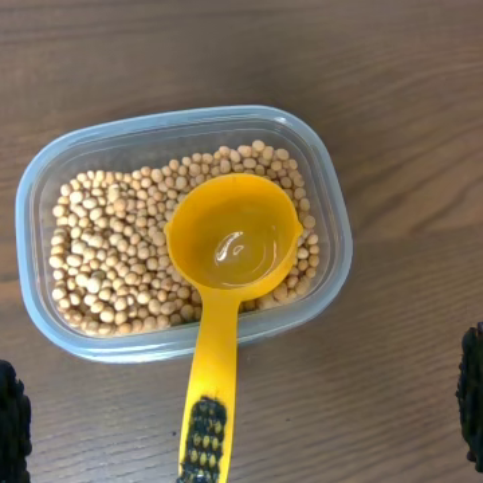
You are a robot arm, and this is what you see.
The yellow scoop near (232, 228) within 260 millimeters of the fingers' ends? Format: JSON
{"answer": true}
